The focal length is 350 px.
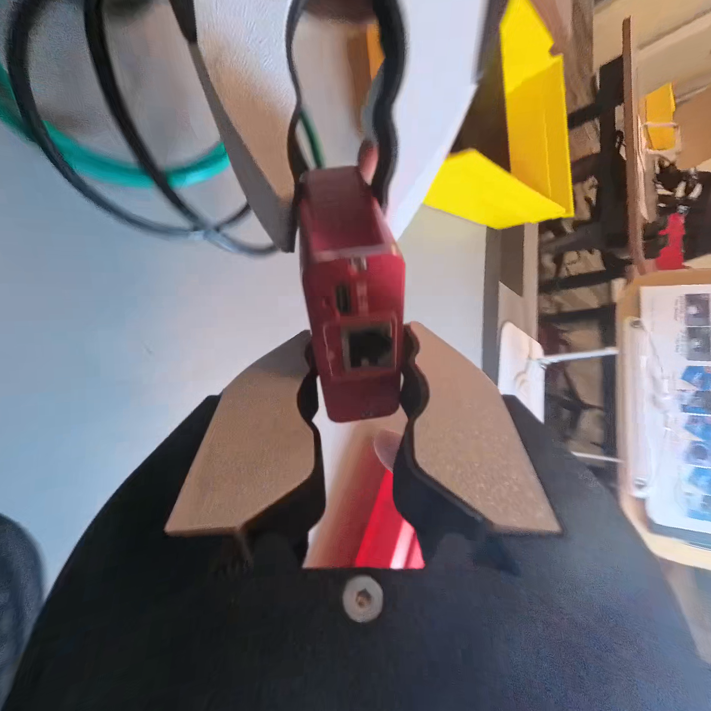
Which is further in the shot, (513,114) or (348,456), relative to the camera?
(513,114)

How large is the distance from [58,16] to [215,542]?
278 mm

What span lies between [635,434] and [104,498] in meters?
0.511

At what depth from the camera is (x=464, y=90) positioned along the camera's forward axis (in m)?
0.099

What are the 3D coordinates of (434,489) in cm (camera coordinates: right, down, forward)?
(1.6, 2.7, 6.8)

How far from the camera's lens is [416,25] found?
0.090m

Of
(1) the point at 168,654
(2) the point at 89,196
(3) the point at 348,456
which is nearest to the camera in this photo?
(1) the point at 168,654

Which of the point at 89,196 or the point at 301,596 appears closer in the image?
the point at 301,596

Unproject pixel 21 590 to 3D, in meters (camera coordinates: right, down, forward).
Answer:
(-0.147, 0.104, 0.156)

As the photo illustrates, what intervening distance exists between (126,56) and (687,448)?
607 millimetres

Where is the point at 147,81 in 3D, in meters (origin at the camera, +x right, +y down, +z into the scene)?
(-0.125, -0.166, 0.213)

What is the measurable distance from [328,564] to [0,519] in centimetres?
21.1

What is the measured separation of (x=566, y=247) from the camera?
6.682ft

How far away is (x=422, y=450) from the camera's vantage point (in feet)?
0.252

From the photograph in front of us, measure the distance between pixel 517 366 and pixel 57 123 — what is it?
0.573m

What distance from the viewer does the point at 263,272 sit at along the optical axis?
261 mm

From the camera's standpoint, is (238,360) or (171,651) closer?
(171,651)

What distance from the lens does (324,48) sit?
311 millimetres

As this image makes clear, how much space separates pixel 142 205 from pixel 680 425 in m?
0.557

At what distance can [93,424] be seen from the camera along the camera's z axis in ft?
0.618

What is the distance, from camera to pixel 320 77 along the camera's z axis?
30.5cm

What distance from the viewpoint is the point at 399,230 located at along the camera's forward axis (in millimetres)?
121

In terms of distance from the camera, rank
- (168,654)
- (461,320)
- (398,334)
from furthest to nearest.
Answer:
(461,320), (398,334), (168,654)
